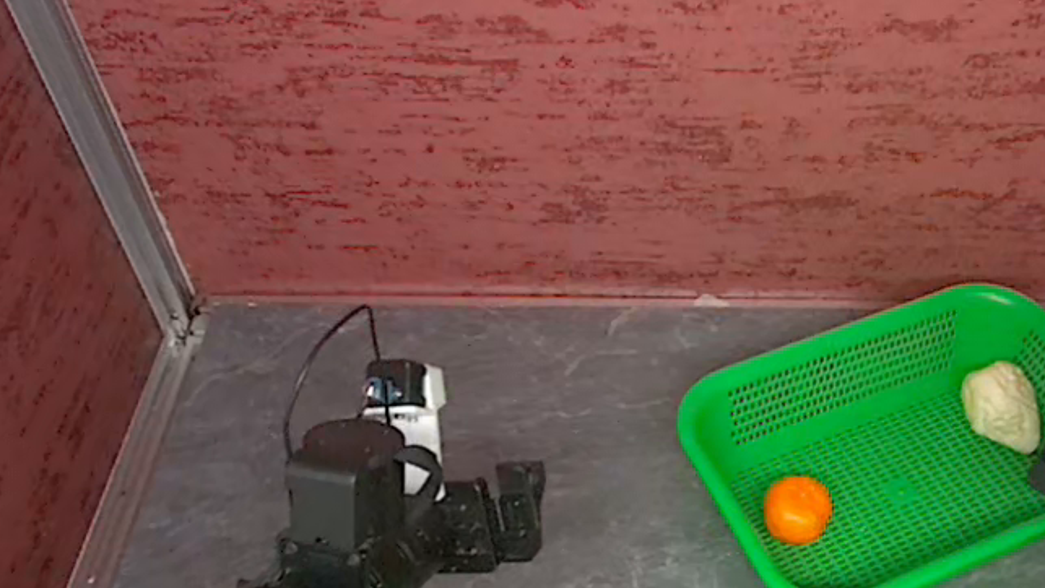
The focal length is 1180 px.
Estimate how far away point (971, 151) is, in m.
1.121
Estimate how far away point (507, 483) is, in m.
0.788
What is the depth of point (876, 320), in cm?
109.3
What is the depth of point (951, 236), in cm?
120.6
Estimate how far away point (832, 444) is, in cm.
112.0
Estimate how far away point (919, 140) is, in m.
1.108
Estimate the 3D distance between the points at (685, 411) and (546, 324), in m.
0.264
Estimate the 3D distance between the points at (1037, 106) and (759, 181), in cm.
26.6
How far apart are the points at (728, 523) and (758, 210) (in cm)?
36.8
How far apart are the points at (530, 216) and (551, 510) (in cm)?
31.0
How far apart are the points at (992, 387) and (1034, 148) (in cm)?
23.5
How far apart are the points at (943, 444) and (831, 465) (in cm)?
11.1
